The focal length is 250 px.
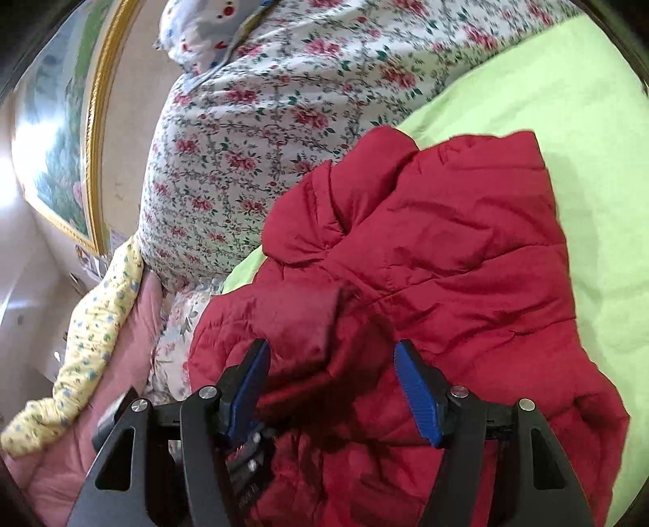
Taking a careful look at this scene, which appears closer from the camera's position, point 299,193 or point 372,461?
point 372,461

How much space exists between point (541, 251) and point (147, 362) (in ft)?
2.847

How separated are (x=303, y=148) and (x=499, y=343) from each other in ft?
1.248

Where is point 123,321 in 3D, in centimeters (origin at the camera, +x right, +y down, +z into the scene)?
(-64.9, 13.9, 58.2)

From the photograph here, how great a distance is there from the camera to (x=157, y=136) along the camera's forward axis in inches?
14.30

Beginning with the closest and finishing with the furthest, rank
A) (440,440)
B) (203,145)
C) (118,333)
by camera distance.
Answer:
(440,440) < (203,145) < (118,333)

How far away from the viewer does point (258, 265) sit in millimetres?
488

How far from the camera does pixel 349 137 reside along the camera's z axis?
1.132ft

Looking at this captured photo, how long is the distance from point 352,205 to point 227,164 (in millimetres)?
273

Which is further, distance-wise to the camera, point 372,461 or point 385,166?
point 385,166

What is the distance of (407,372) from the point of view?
9.7 cm

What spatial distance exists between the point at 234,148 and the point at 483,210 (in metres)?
0.397

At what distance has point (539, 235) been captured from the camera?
94 millimetres

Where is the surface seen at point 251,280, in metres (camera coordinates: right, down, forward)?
(-0.156, 0.006, 0.488)

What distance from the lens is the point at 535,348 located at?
8.6cm

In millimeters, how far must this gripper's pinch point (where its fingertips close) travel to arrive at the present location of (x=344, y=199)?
191

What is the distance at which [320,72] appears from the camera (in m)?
0.258

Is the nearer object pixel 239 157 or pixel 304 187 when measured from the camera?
pixel 304 187

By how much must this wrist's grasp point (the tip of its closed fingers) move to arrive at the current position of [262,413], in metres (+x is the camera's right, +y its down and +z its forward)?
(-0.045, 0.053, 0.015)

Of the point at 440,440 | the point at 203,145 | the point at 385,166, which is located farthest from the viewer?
the point at 203,145

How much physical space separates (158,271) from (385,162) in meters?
0.805

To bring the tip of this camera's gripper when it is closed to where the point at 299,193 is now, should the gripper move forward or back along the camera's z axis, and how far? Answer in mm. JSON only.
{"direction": "forward", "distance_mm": 195}

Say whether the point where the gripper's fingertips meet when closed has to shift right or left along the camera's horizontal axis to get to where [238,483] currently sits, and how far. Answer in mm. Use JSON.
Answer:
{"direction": "left", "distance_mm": 59}

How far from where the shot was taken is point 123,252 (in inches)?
26.27

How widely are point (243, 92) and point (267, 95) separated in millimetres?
40

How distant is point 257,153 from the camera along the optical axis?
0.374 meters

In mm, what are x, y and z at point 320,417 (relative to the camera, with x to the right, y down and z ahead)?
(-6, 98, 156)
